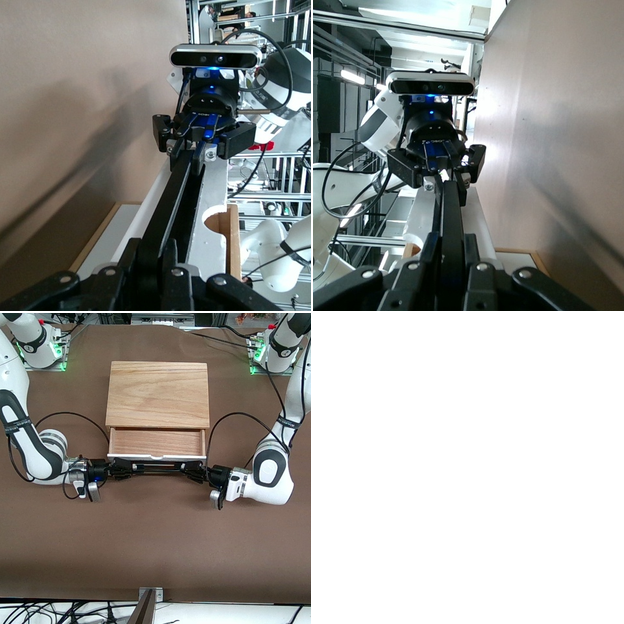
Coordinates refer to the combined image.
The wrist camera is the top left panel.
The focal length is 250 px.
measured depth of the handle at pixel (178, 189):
7.5in
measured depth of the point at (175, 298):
3.5in
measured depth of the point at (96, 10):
15.5in
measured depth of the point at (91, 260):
13.2in
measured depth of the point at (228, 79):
11.6in
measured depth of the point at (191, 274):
4.8in
